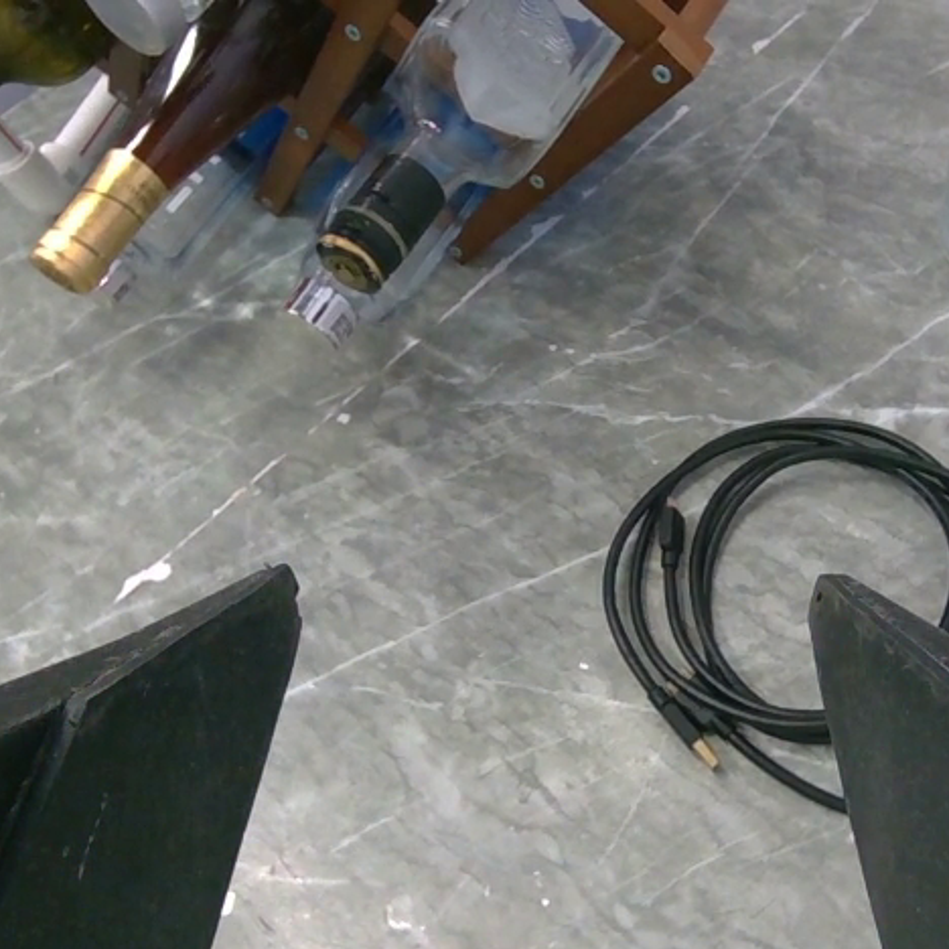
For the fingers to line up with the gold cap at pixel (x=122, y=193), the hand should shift twenty centimetres left.
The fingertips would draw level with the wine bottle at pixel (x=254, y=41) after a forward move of thirty-four centimetres.
